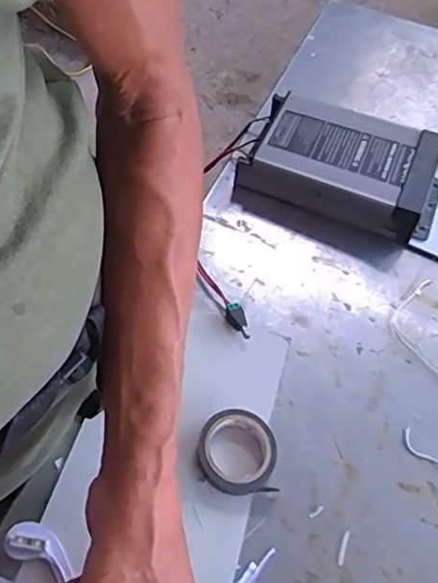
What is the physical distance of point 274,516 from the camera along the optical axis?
43.3 cm

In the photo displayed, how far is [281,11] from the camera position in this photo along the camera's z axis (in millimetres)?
1999

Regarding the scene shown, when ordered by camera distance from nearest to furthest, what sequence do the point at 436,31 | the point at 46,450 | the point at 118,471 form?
the point at 118,471 → the point at 46,450 → the point at 436,31

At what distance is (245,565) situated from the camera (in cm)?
41.6

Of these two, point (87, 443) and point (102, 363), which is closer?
point (102, 363)

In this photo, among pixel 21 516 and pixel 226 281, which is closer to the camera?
pixel 21 516

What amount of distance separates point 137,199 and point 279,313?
213mm

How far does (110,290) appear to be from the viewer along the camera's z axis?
34.7 cm

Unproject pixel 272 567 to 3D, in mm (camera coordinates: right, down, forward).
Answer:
(35, 189, 418)

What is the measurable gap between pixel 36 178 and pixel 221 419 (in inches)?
9.66

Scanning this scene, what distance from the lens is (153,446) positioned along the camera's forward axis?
32.3cm

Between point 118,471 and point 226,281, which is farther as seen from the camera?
point 226,281

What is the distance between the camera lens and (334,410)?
47.3 centimetres

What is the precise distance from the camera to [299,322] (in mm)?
507

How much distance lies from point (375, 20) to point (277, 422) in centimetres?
55.1

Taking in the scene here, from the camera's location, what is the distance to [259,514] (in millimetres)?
431

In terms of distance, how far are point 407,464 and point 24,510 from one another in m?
0.290

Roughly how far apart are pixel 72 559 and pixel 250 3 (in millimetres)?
2104

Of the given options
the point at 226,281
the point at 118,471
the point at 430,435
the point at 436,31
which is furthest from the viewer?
the point at 436,31

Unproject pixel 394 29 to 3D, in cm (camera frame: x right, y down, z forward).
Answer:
(23.2, -34.6, 71.6)

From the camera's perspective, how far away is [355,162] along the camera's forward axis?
53.7cm

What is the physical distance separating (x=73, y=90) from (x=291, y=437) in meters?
0.311

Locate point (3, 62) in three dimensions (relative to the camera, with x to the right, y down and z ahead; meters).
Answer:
(-0.101, -0.108, 0.240)
